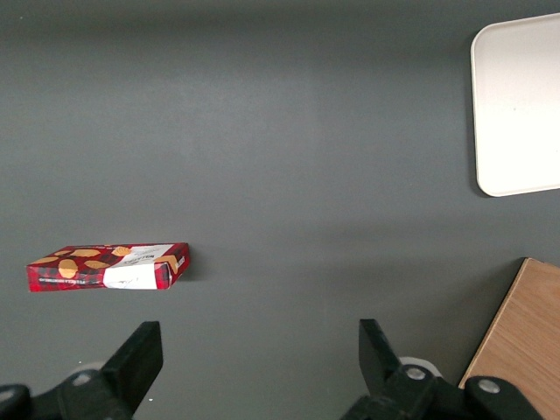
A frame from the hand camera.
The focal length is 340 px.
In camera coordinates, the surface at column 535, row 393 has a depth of 48cm.
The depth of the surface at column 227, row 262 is 58cm.
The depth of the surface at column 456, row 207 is 56cm.
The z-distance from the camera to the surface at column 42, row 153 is 55cm.
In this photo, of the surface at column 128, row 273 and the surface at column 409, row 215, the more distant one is the surface at column 409, row 215.
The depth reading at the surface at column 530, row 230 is 57cm.
